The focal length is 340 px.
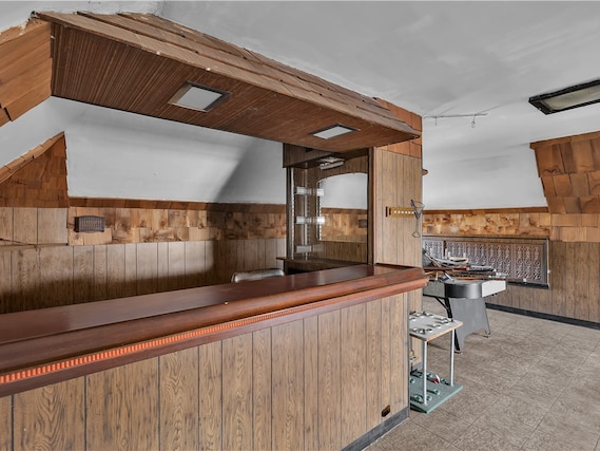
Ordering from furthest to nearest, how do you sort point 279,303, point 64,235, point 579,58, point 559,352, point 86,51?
1. point 559,352
2. point 64,235
3. point 579,58
4. point 279,303
5. point 86,51

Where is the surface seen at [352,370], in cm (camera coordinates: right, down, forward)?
(31, 84, 196)

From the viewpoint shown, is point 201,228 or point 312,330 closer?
point 312,330

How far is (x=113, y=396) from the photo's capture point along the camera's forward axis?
1.21 m

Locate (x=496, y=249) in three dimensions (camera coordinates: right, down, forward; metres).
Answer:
(2.91, 0.36, 4.91)

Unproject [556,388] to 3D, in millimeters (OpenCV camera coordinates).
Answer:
(2053, 1299, 2631)

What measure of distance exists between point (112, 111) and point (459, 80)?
2.27m

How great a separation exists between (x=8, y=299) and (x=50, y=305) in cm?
26

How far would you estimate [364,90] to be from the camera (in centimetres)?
241

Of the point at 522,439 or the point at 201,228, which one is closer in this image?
the point at 522,439

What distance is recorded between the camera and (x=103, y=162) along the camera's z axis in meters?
2.57

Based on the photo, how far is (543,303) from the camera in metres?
4.54

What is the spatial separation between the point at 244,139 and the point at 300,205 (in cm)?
82

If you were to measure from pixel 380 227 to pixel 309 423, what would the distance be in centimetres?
147

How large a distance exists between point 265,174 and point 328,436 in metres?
2.46

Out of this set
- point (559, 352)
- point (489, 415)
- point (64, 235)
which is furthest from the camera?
point (559, 352)

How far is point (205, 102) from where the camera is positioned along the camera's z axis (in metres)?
1.49

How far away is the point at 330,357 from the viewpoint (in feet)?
6.08

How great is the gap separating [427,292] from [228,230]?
2164 millimetres

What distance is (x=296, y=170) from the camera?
3295 millimetres

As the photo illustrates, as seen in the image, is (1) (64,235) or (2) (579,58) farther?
(1) (64,235)

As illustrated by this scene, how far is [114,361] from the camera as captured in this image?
3.65 ft

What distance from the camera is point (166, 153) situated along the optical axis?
2728mm
